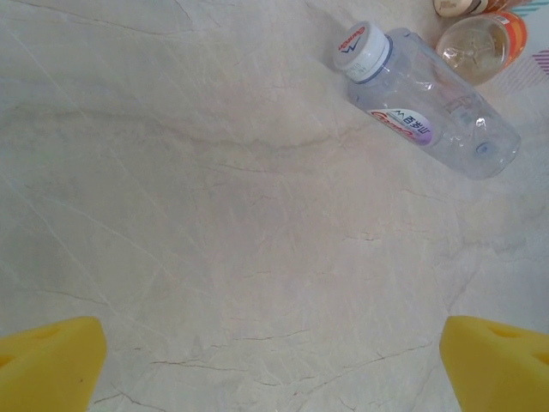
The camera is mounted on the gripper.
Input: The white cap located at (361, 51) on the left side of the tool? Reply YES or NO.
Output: NO
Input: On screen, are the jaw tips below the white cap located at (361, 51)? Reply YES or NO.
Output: YES
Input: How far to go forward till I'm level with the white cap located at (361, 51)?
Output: around 0.157 meters
